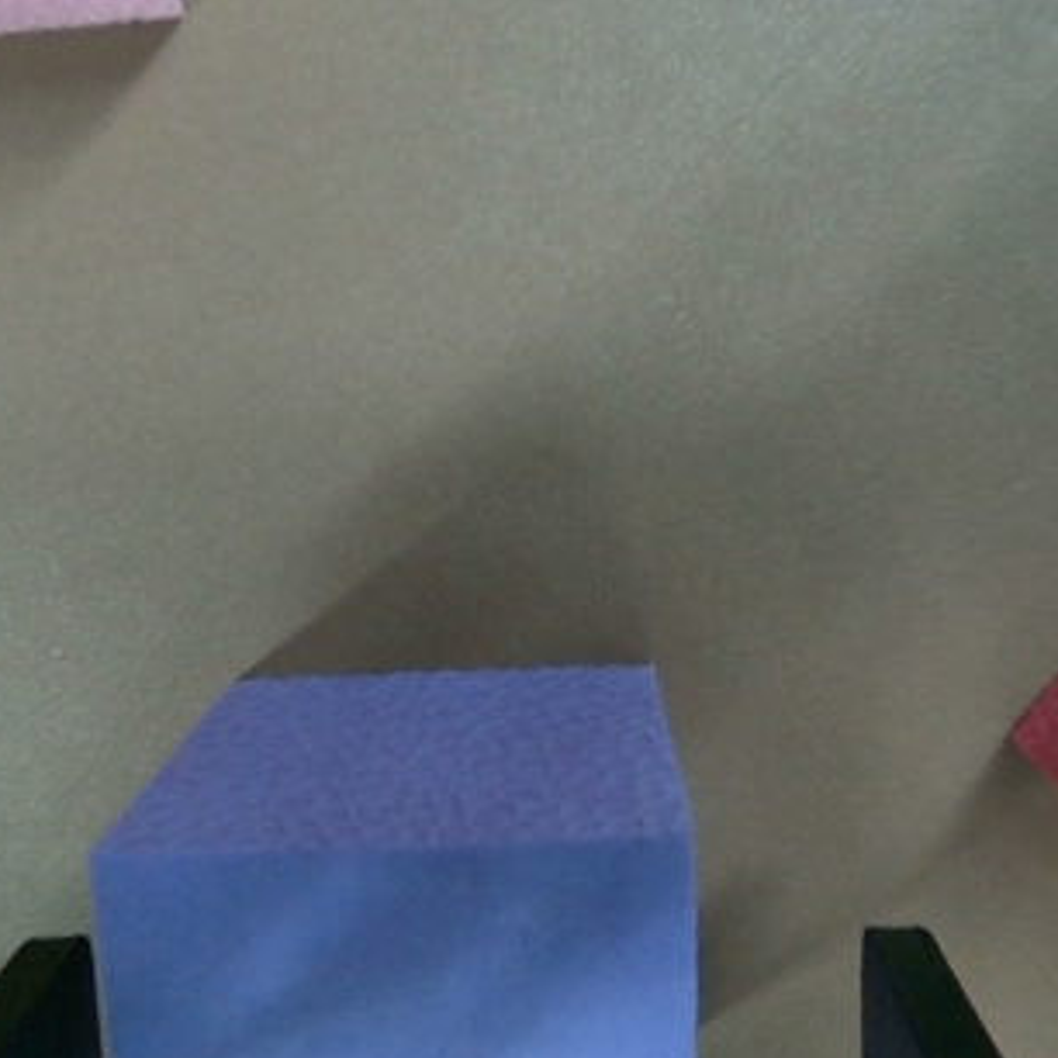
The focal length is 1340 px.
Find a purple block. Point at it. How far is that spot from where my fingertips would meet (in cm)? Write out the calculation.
Where the fingertips would meet: pixel (480, 959), depth: about 16.4 cm
Purple block: pixel (402, 900), depth: about 13.1 cm
Ahead = object depth - fingertip depth = 13.1 - 16.4 = -3.3 cm
Right of the fingertips: about -0.5 cm
Down from the fingertips: about -1.8 cm
Distance = sqrt(ahead^2 + right^2 + down^2) = sqrt((-3.3)^2 + (-0.5)^2 + (-1.8)^2) = 3.8 cm
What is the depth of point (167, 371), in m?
0.183
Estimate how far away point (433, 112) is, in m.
0.179
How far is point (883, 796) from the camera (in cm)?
19.2
